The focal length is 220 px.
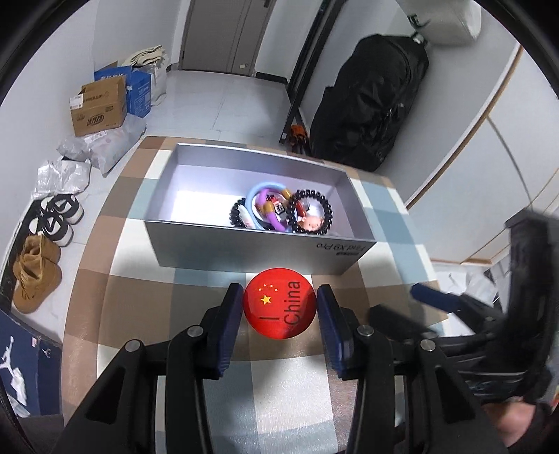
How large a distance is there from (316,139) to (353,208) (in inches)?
17.50

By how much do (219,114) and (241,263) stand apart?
4.244ft

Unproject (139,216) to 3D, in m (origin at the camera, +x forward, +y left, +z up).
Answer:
(0.182, 0.139, 0.021)

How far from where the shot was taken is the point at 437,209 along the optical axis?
1.536 feet

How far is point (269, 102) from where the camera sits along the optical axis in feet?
4.738

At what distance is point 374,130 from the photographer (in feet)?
1.378

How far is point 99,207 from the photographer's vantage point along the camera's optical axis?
0.587 metres

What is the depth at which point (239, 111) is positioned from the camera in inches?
48.53

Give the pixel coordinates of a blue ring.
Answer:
[258, 190]

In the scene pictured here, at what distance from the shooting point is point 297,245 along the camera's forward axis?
157mm

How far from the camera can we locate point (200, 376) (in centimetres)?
6.0

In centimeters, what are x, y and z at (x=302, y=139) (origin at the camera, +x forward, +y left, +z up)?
(105.5, -12.5, 52.1)

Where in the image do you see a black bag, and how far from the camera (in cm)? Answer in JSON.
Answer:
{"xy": [367, 104], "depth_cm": 38.2}

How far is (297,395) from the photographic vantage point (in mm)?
135

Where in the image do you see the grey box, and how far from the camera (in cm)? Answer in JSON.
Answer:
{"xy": [245, 244], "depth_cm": 14.9}

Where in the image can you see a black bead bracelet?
(311, 209)

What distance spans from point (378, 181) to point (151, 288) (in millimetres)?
377

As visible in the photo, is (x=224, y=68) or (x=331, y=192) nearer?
(x=331, y=192)

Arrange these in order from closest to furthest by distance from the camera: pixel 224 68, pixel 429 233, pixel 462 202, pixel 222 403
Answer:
pixel 222 403, pixel 462 202, pixel 429 233, pixel 224 68

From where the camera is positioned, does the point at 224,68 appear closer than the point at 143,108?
No

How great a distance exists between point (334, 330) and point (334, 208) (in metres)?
0.177
